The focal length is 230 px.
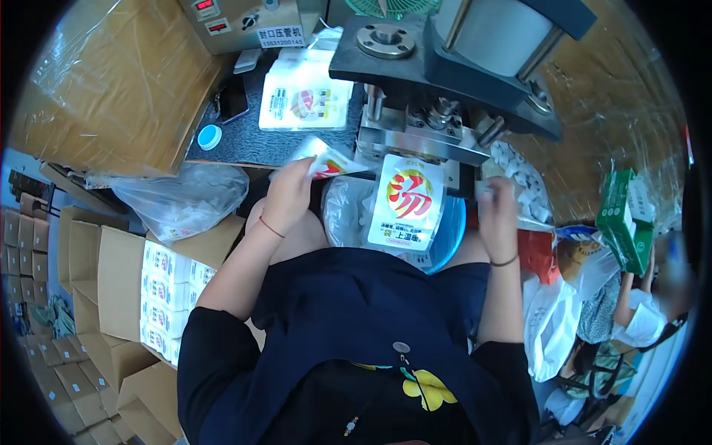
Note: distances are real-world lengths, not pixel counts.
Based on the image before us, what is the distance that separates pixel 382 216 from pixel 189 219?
61.8cm

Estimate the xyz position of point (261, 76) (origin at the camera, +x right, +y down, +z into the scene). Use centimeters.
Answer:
(-22.1, -36.5, 45.8)

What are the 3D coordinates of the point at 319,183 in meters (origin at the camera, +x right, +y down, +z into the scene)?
(-0.091, -0.120, 0.687)

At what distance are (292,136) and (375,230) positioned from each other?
0.847 ft

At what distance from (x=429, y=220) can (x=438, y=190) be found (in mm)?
55

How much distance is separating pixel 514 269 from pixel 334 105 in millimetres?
461

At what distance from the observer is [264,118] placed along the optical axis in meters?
0.430

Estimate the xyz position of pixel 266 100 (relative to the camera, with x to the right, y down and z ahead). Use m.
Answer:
(-0.181, -0.268, 0.426)

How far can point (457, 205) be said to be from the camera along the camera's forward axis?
0.576 m

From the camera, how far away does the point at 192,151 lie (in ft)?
1.434

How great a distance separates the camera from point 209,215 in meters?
0.658

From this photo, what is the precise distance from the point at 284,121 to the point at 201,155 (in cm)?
21.4

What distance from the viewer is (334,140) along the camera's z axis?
1.430ft

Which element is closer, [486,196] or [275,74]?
[486,196]

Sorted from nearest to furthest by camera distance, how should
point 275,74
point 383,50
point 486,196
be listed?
point 383,50 → point 486,196 → point 275,74

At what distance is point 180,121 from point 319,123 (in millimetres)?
323

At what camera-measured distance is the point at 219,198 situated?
71.4 centimetres

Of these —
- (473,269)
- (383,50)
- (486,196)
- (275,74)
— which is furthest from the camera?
(473,269)

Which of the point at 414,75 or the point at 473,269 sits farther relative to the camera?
the point at 473,269

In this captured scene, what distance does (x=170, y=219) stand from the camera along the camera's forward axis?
0.549 m

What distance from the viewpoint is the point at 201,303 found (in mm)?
338

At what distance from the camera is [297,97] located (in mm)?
436
